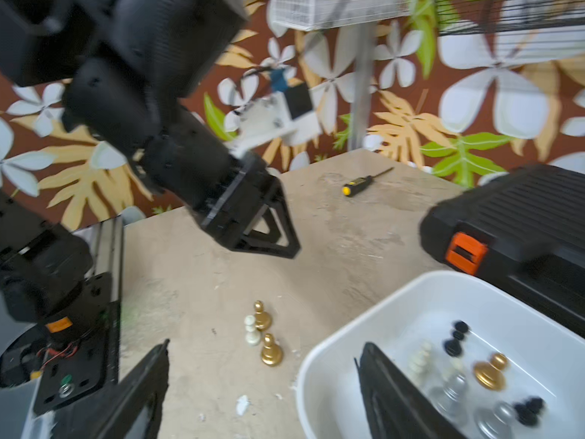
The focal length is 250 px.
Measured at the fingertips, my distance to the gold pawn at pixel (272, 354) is 22.4 centimetres.
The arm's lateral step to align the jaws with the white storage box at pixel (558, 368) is 27.4 centimetres to the right.
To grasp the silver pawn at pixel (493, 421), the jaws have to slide right.
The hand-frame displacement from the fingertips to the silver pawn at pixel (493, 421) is 20.3 centimetres to the right, 16.4 centimetres down and 6.1 centimetres forward.
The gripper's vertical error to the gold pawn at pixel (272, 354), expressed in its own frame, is 18.0 centimetres down.
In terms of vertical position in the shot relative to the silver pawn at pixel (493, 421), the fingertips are further up.
